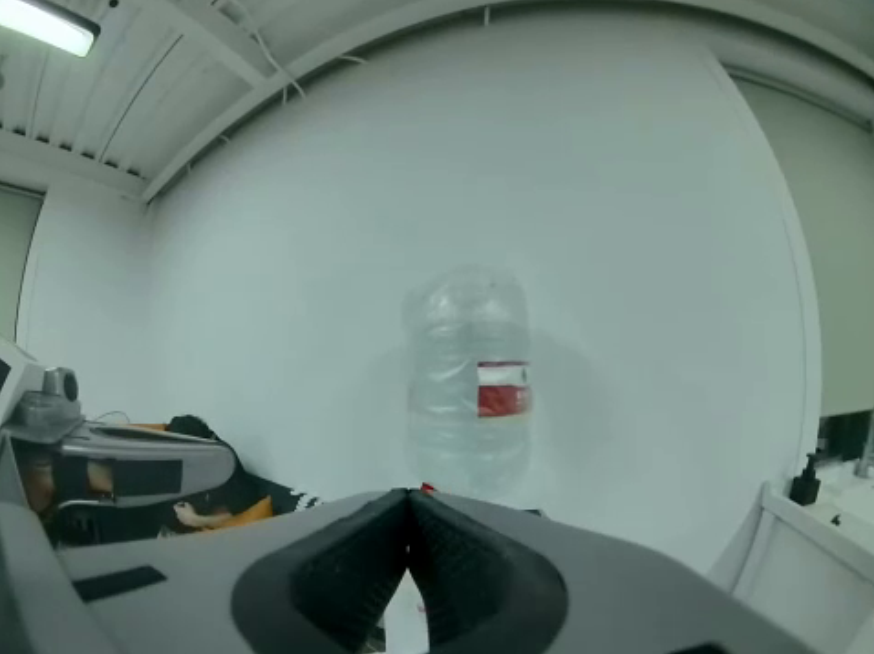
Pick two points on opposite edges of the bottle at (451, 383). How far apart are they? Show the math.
True span ≈ 24.1 cm
Opposite edges: (408, 385), (531, 382)
Span in the image = √((531 − 408)² + (385 − 382)²) = 123 px
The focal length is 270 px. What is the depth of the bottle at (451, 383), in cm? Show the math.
Distance from the camera = focal length × true span / span in the image = 270 × 24.1 / 123 = 52.9 cm
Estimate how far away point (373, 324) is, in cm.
89.5
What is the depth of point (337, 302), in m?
0.96
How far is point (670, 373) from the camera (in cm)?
55.6
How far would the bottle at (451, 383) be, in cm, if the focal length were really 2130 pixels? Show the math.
Distance from the camera = focal length × true span / span in the image = 2130 × 24.1 / 123 = 417.3 cm
